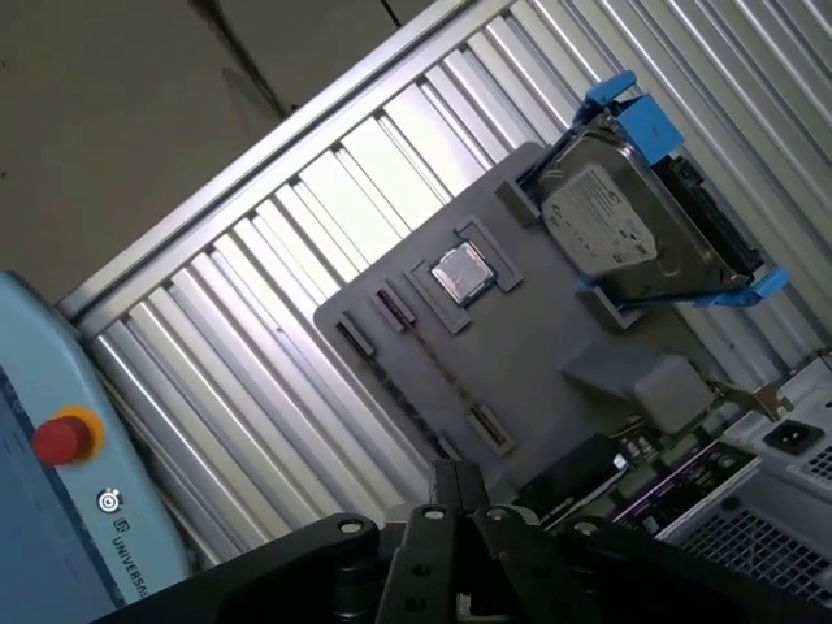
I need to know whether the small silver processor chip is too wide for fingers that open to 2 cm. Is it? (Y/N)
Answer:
Y.
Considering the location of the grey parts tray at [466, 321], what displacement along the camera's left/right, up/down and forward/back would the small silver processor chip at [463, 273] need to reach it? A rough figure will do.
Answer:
Right by 0 cm; down by 3 cm; forward by 0 cm.
